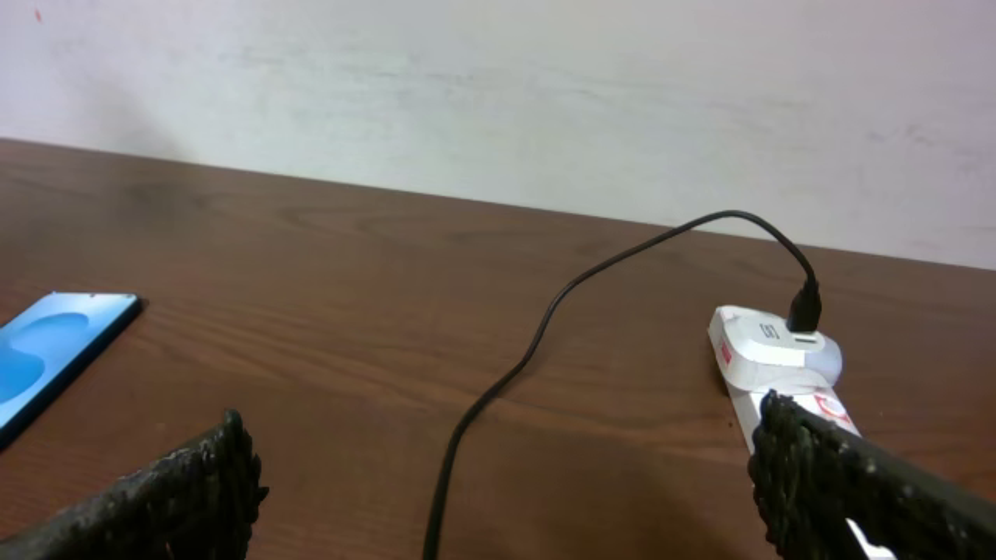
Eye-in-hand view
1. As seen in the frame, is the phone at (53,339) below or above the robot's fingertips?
above
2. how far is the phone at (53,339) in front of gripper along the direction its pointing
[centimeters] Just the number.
22.5
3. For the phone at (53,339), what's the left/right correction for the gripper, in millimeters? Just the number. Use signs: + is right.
-308
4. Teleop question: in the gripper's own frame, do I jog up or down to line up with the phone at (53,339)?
down
